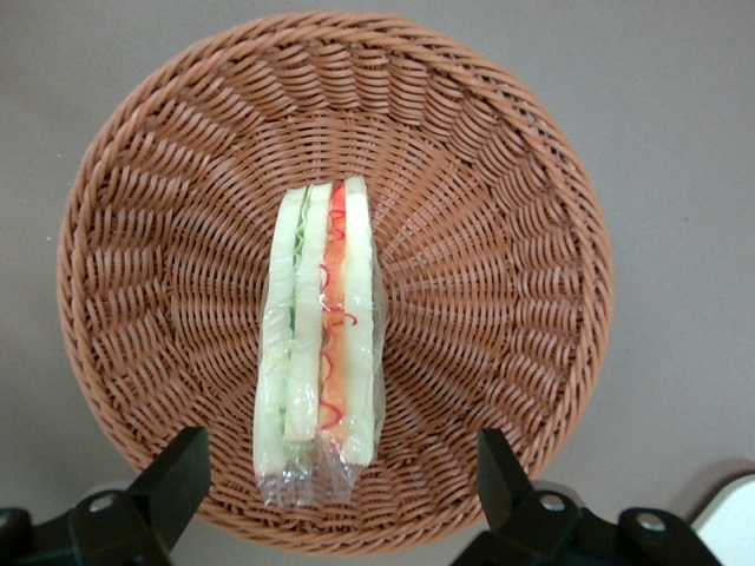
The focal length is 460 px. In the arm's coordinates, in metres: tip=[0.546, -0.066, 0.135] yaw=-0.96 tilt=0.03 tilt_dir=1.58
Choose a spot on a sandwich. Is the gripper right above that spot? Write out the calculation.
Sandwich: pixel (317, 354)
Where the gripper would land: (351, 413)
Error right in the picture ~ -0.014 m
Error up in the picture ~ 0.021 m
Picture right, in the arm's axes = (cos(yaw), sin(yaw)) = (cos(-0.96), sin(-0.96)) = (0.574, -0.819)
Picture up, in the arm's axes = (-sin(yaw), cos(yaw)) = (0.819, 0.574)
Move = error right * picture right + error up * picture up = -0.014 * (0.574, -0.819) + 0.021 * (0.819, 0.574) = (0.009, 0.024) m
Target = tip + move = (0.546, -0.066) + (0.009, 0.024) = (0.555, -0.042) m
Distance to move = sqrt(0.009**2 + 0.024**2) = 0.026 m
Lined up (within 0.02 m)? 0.026 >= 0.02, so no
